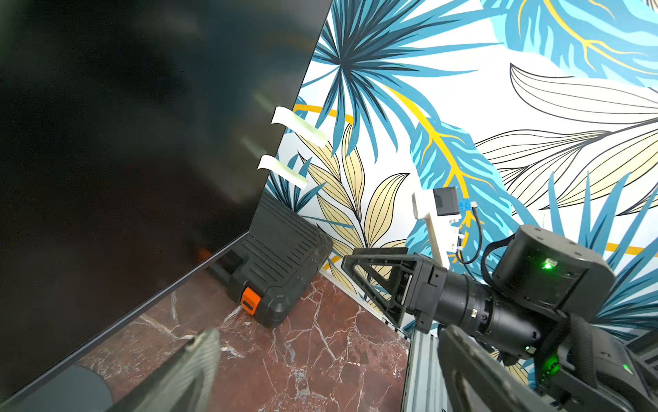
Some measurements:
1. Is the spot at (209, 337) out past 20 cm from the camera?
no
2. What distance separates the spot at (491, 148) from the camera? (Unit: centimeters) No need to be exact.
The depth is 44 cm.
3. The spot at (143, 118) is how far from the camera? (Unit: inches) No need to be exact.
The depth is 6 in.
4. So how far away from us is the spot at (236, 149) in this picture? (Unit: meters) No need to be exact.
I'd estimate 0.24 m.
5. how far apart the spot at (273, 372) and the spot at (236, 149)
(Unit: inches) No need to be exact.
Somewhere around 15 in.
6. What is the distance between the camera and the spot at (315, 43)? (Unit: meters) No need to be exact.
Depth: 0.25 m.
